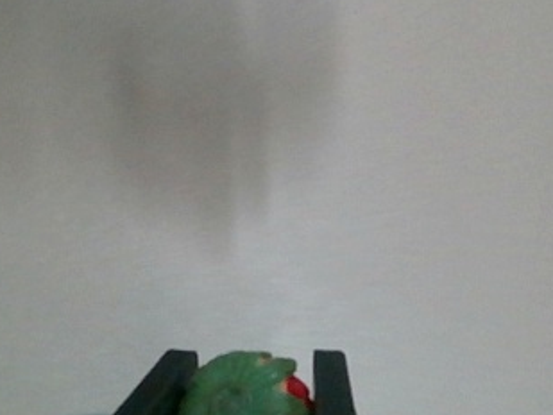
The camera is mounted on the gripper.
What's the depth of the spot at (296, 215) in this frame? (Unit: millimetres)
237
More than 100 mm between the camera and the spot at (22, 61)? (yes/no)
Yes
Estimate depth: the spot at (371, 151). (Unit: millimetres)
234
The spot at (22, 61) to the spot at (17, 279), how far? (Unit: millimetres)
71
